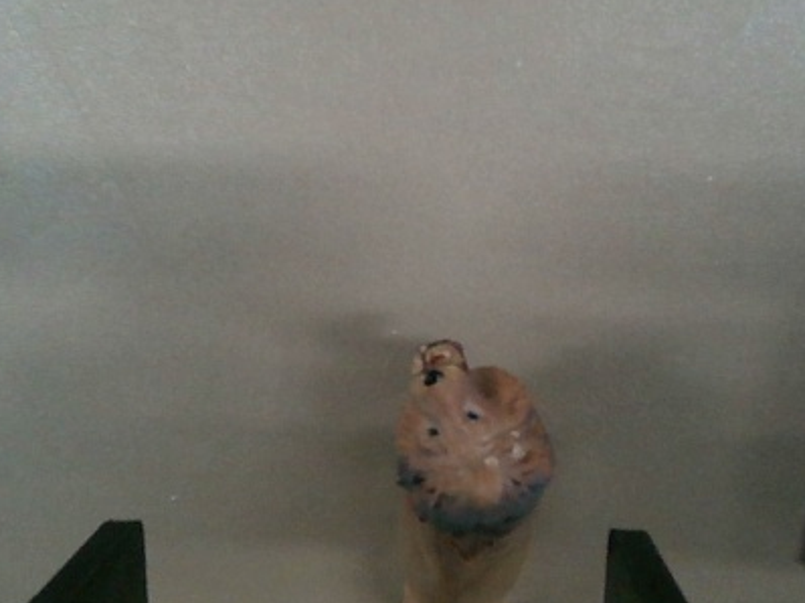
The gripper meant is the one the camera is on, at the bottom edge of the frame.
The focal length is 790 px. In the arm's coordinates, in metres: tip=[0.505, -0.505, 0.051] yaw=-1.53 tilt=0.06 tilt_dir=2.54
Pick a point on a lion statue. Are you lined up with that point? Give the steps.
Lion statue: at (464, 565)
Going straight down, the gripper lands at: (396, 479)
Gap right in the picture ≈ 0.018 m
Gap up in the picture ≈ -0.001 m
Picture right, in the arm's axes = (cos(yaw), sin(yaw)) = (cos(-1.53), sin(-1.53)) = (0.041, -0.999)
Picture up, in the arm's axes = (-sin(yaw), cos(yaw)) = (0.999, 0.041)
Move = gap right · picture right + gap up · picture up = 0.018 · (0.041, -0.999) + (-0.001) · (0.999, 0.041) = (0.000, -0.018) m
Goal = tip + move = (0.505, -0.505) + (0.000, -0.018) = (0.505, -0.523) m
Distance to move = √(0.000² + (-0.018)²) = 0.018 m
Lined up (within 0.02 m)? 0.018 < 0.02, so yes
